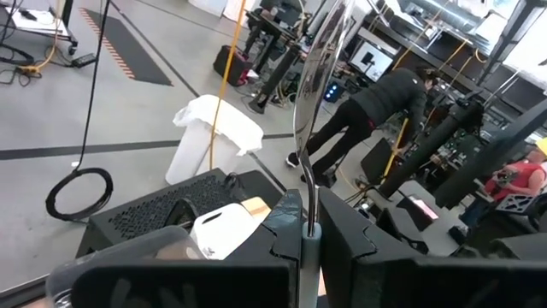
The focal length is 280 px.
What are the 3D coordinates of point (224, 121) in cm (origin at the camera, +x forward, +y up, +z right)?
(154.7, 19.8, -28.7)

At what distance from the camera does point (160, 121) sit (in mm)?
2344

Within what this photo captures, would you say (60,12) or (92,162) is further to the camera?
(60,12)

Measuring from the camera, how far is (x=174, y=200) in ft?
3.192

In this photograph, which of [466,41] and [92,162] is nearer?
[92,162]

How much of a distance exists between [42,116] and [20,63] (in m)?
0.526

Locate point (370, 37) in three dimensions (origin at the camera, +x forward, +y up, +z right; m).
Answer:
(4.953, 2.148, 1.705)

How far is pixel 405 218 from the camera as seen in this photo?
0.187m

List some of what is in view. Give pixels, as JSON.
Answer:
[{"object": "silver-headed spoon", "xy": [318, 94]}]

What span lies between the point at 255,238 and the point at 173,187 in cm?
102.8

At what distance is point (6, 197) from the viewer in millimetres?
1239

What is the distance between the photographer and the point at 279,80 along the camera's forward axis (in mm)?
3576

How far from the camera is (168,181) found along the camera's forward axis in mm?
1849

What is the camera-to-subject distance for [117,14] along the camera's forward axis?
12.024ft

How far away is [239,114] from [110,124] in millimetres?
1009

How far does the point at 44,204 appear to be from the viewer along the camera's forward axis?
4.268 ft

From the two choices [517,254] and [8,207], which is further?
[8,207]

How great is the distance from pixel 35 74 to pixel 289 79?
2990 mm
